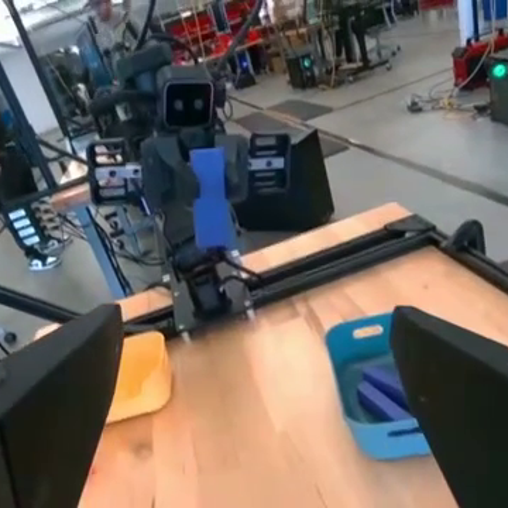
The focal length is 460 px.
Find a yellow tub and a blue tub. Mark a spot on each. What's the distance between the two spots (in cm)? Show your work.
Yellow tub: pixel (141, 395), depth ≈ 56.8 cm
Blue tub: pixel (390, 439), depth ≈ 40.8 cm
Offset in the image plane ≈ 24.9 cm
Depth offset = 56.8 − 40.8 = 16.0 cm
Distance = √(offset in the image plane² + depth offset²) = √(24.9² + 16.0²) = 29.6 cm
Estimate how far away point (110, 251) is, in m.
2.03
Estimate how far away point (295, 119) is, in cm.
485.1
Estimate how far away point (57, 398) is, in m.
0.07
